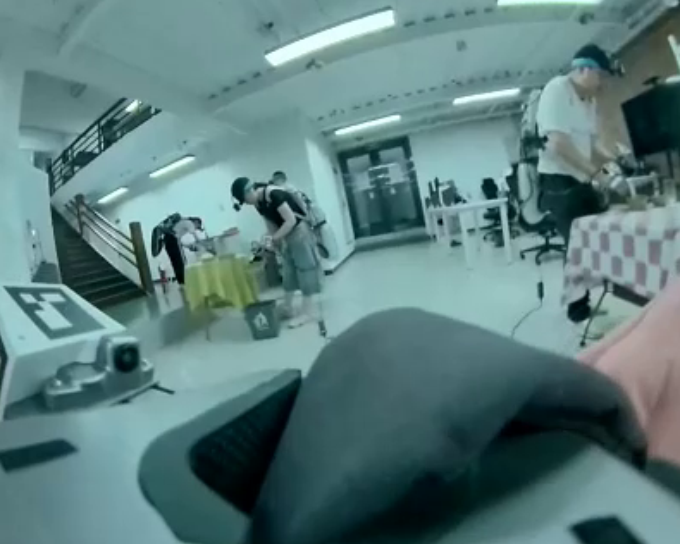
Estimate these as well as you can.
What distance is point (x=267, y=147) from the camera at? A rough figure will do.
I'd say 3.85 meters.
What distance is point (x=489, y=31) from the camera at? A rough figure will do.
I'd say 2.22 meters.
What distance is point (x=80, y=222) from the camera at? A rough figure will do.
I'd say 3.66 meters.
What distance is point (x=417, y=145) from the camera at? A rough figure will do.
I'd say 4.47 meters.
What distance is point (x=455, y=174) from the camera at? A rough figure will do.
I'd say 4.54 meters.
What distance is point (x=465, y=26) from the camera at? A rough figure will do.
I'd say 1.97 meters.
